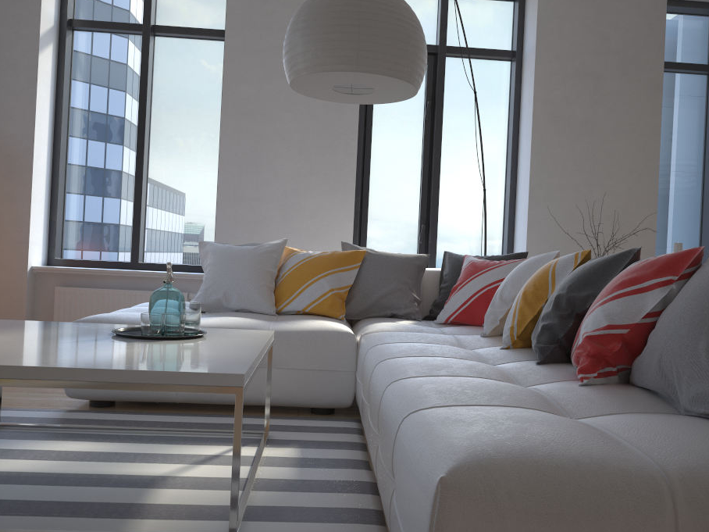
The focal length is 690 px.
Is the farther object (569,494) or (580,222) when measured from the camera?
(580,222)

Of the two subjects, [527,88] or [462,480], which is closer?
[462,480]

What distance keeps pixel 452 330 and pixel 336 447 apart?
0.95 m

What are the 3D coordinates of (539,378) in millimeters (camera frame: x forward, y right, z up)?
(2094, 564, -342)

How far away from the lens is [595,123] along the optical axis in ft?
17.0

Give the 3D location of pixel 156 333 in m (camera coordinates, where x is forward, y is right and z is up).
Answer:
(2.40, -0.68, -0.23)

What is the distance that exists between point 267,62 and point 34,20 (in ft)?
5.46

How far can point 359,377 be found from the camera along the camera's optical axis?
296 cm

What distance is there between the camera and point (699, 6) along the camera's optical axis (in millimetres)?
5544

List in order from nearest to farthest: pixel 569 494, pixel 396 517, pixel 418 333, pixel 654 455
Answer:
pixel 569 494 → pixel 654 455 → pixel 396 517 → pixel 418 333

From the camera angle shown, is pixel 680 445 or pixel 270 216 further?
pixel 270 216

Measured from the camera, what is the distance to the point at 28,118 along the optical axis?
196 inches

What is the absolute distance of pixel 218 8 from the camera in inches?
216

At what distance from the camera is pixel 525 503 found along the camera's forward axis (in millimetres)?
1117

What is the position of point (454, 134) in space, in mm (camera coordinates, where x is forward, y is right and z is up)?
(5588, 808, 1065)

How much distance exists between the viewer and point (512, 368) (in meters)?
2.25

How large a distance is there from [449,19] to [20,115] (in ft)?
10.9

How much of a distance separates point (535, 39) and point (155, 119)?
2.99 m

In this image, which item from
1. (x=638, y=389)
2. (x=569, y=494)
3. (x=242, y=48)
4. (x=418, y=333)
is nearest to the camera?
(x=569, y=494)

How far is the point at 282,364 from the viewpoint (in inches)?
127

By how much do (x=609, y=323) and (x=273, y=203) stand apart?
3438 mm

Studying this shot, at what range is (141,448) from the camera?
8.53ft

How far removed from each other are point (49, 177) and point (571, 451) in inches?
196
